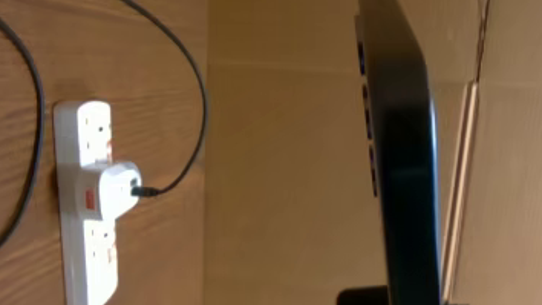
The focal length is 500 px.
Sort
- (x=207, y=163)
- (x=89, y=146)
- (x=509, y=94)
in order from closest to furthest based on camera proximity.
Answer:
1. (x=89, y=146)
2. (x=509, y=94)
3. (x=207, y=163)

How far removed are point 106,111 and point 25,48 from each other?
101 mm

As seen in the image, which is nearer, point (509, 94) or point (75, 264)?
point (75, 264)

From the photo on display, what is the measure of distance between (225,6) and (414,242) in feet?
2.701

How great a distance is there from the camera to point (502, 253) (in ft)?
2.662

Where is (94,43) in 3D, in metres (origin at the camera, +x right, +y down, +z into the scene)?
(-0.174, -0.108, 0.524)

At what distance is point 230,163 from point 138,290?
0.293 metres

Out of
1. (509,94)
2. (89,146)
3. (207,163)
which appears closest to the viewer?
(89,146)

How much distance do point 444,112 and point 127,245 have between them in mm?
520

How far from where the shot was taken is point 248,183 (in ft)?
2.912

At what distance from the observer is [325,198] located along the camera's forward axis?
33.92 inches

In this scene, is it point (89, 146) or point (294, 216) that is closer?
point (89, 146)

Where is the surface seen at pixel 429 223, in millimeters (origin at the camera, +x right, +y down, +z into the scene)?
(23, 10, 70)

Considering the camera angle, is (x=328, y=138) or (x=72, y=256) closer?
(x=72, y=256)

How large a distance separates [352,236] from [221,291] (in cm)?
27.0

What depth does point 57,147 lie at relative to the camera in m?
0.471

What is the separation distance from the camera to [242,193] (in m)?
0.893

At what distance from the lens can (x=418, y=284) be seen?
73 mm

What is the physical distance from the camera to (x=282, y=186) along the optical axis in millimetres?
875

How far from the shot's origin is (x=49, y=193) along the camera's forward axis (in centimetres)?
47.2

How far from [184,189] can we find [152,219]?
0.377ft

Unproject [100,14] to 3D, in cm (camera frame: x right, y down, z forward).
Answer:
(-17.1, -14.0, 53.4)

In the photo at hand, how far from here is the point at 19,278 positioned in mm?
439
